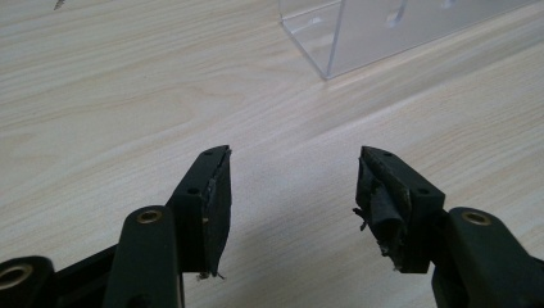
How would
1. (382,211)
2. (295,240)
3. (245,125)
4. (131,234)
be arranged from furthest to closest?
(245,125)
(295,240)
(382,211)
(131,234)

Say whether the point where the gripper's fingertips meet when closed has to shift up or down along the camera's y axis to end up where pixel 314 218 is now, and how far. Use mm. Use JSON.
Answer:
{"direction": "down", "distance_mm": 25}

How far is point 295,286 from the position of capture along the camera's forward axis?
0.413 ft

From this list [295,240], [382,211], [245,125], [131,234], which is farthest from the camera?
[245,125]

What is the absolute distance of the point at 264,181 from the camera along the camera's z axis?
0.150m

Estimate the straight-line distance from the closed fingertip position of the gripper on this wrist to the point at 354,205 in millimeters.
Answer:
48

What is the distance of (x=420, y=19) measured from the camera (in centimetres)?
18.7

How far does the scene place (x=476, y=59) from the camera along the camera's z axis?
186mm

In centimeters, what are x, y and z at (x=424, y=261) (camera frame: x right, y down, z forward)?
(4.1, 2.9, 7.5)

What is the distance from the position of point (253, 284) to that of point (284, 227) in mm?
29

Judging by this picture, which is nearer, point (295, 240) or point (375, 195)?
point (375, 195)

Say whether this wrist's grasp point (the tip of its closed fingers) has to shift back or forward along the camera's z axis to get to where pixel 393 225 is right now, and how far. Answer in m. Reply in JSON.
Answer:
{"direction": "back", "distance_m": 0.036}

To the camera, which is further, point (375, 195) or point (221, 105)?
point (221, 105)

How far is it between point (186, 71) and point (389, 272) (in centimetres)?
16.6

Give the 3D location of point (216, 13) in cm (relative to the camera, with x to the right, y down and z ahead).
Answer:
(-4.3, -10.9, 21.4)

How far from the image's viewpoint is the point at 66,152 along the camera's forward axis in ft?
0.521

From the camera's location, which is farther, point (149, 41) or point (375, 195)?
point (149, 41)

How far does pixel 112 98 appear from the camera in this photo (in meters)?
0.176

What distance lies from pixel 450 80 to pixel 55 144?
0.245m

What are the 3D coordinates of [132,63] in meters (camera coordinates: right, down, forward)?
(-0.096, -0.062, 0.190)

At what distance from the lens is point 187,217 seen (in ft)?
0.232

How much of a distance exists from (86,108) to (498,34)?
285 mm

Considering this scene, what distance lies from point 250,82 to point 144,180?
8.7cm

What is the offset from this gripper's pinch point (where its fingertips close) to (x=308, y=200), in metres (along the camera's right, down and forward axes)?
(0.009, 0.017, 0.030)

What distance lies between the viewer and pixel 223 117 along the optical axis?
168mm

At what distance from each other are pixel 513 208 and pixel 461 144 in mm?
39

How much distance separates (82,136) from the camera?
163 millimetres
